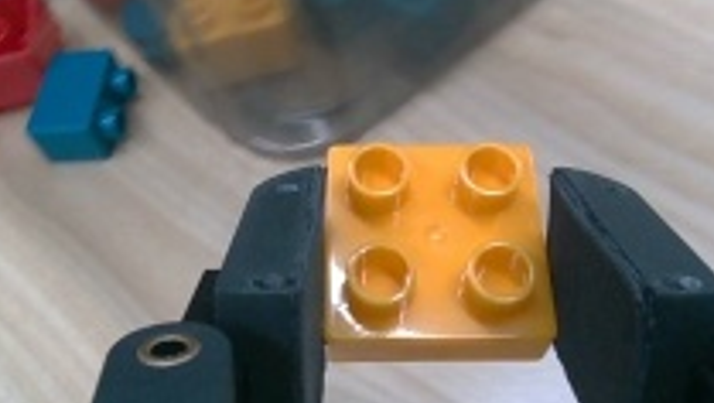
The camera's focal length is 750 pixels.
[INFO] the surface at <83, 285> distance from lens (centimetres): 19.9
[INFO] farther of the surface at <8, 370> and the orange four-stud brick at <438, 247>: surface at <8, 370>
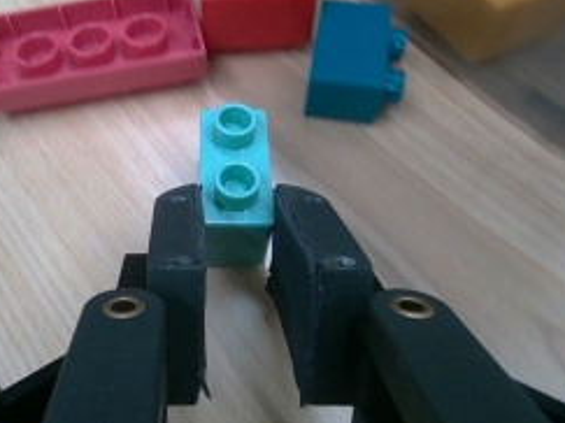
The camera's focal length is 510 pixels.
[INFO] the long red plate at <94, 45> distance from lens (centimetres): 14.3
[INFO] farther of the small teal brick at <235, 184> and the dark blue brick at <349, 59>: dark blue brick
